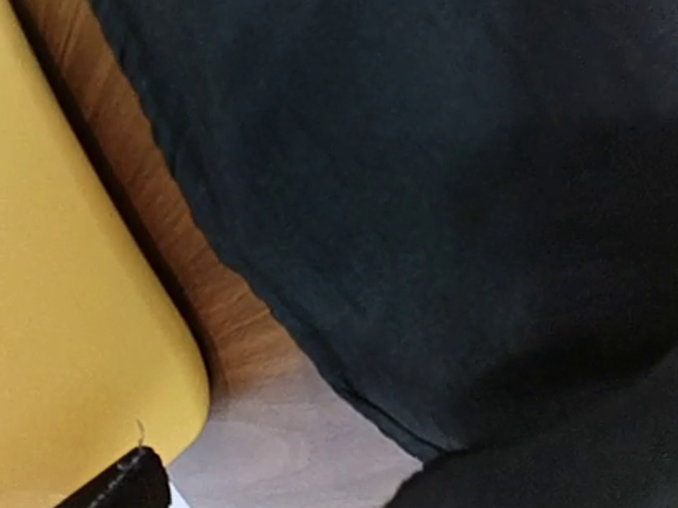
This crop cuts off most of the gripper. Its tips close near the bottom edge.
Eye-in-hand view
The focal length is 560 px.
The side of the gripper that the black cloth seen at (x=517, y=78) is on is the right.
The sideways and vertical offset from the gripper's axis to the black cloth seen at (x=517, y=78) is 18 mm right and 70 mm up.
